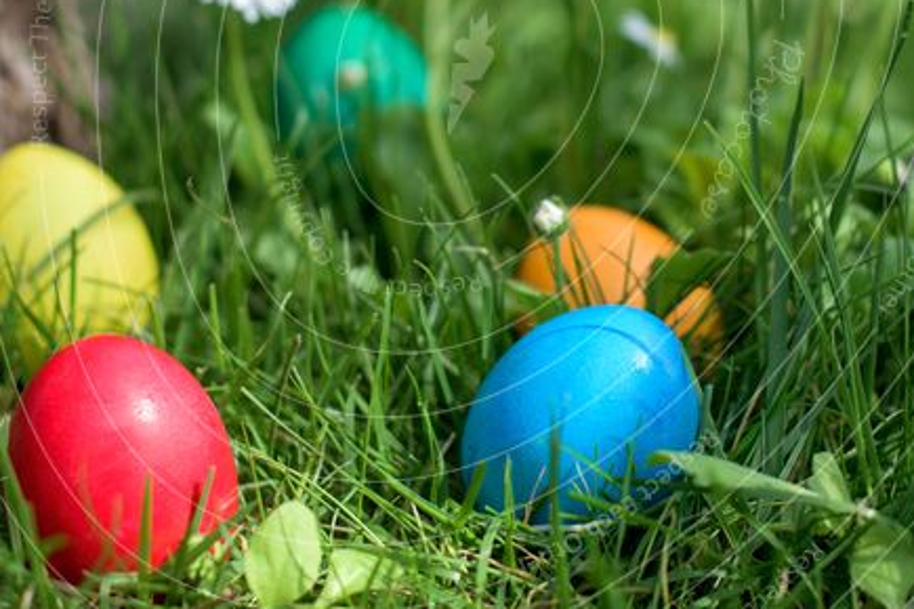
Let's figure out how wide the red easter egg at 118,454 is.
A. 0.116 m
B. 0.072 m
C. 0.045 m
D. 0.188 m
Answer: C. 0.045 m
How far should the jaws open to grab the orange easter egg at 618,274?
A. 0.105 m
B. 0.048 m
Answer: B. 0.048 m
Quick one: is the blue easter egg at 580,414 under 0.09 m wide?
A. Yes
B. No
Answer: A. Yes
Let me know the depth of the yellow easter egg at 57,250.
A. 1.201 m
B. 2.474 m
C. 0.583 m
Answer: C. 0.583 m
